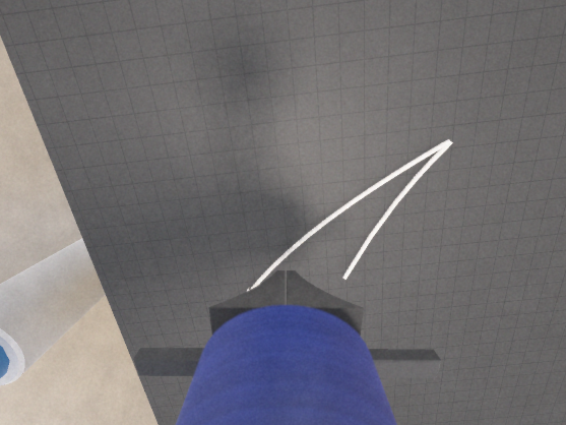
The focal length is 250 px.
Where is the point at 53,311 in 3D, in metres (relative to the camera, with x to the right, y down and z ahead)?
(-0.256, 0.110, 0.280)

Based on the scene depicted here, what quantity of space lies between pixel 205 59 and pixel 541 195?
294mm

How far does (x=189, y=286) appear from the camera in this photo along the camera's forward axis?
24.2 centimetres

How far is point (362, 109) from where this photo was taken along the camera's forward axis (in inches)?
7.71

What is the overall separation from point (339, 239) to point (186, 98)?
0.555 ft

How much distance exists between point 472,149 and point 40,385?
0.725 m

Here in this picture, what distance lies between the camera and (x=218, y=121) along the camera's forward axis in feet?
0.647

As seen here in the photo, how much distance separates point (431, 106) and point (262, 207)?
153mm

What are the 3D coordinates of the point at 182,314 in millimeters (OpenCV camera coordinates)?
(-101, 103, 253)

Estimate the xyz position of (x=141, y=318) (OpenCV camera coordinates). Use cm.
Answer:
(-14.3, 10.7, 25.4)

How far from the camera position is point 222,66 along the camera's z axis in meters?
0.186

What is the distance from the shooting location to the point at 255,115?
0.196 m

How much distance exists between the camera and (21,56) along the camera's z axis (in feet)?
0.597

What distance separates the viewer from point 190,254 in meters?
0.232

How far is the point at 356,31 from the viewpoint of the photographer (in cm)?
18.0

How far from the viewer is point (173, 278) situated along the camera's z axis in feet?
0.786
